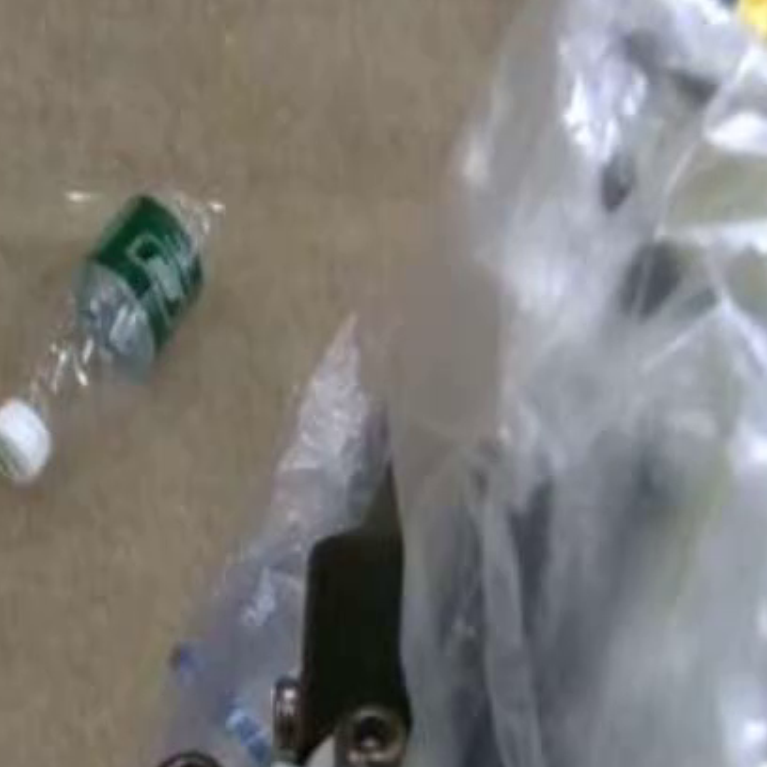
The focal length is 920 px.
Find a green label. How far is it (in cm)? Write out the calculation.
Location: (145, 245)
Endpoints: (129, 286), (192, 239)
Apparent size = sqrt((192 - 129)**2 + (286 - 239)**2) = 79 px
Real size ~ 4.5 cm
Distance from the camera = focal length * real size / apparent size = 920 * 4.5 / 79 = 52.4 cm
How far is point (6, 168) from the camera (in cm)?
54.3
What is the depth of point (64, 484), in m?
0.50
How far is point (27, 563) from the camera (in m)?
0.48
